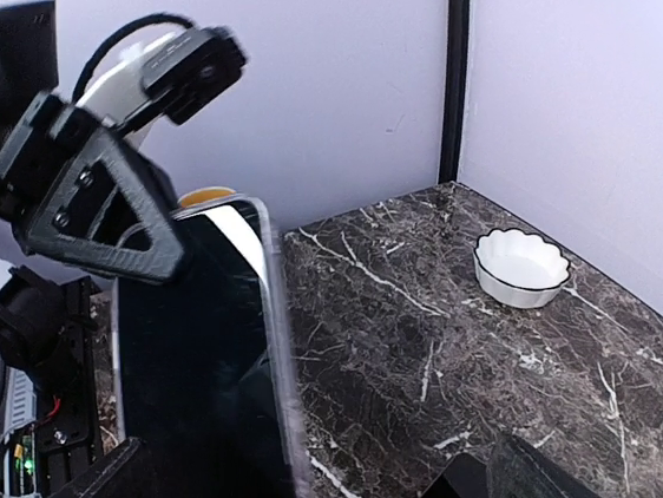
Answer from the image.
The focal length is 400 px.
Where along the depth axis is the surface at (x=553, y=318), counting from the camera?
about 46.8 centimeters
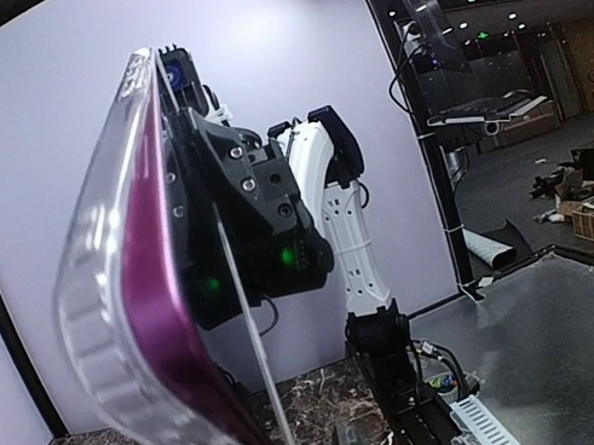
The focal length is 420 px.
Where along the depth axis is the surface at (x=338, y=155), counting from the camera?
about 54.9 centimeters
